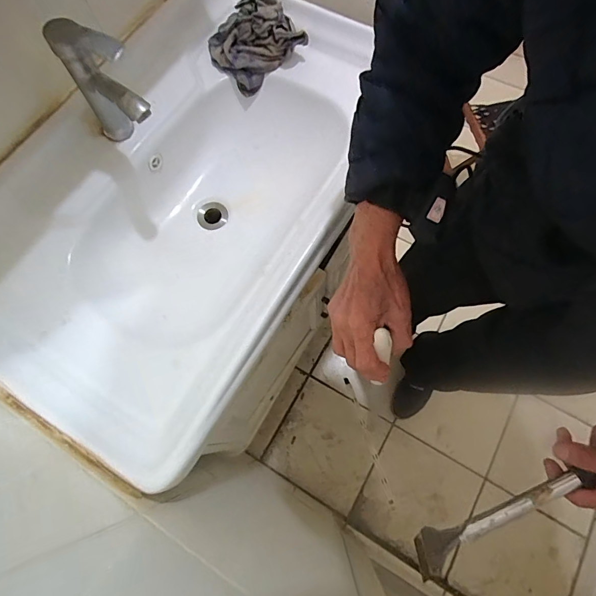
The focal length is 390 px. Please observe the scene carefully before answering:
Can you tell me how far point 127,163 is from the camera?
0.647 metres

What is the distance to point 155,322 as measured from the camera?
0.622 m

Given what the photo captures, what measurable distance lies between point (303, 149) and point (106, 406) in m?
0.588

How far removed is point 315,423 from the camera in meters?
1.212

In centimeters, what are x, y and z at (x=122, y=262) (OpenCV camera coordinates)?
(-29.1, -5.9, 64.4)

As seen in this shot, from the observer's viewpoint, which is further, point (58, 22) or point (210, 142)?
point (210, 142)

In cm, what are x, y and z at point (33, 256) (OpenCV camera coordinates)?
(-37.6, -5.8, 55.5)

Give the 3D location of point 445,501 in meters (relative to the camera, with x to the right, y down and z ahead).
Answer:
(0.432, 0.592, 1.127)

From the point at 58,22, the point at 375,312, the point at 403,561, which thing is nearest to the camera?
the point at 375,312

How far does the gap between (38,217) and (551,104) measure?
668 millimetres

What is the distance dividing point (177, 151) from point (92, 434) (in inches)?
18.94

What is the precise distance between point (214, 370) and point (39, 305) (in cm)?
27.1

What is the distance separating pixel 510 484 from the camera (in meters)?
1.118

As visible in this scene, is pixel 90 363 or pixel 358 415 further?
pixel 358 415

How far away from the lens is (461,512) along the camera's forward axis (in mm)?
1110

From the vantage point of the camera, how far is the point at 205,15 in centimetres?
71.8

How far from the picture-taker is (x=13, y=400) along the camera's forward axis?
0.478 m

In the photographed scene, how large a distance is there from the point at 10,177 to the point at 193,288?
306 millimetres

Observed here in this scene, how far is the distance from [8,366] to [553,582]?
137.5 centimetres

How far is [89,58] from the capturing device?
50.1 cm

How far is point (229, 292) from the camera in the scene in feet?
2.317

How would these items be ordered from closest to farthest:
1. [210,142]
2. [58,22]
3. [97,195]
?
[58,22] → [97,195] → [210,142]

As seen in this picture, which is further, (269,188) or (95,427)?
(269,188)
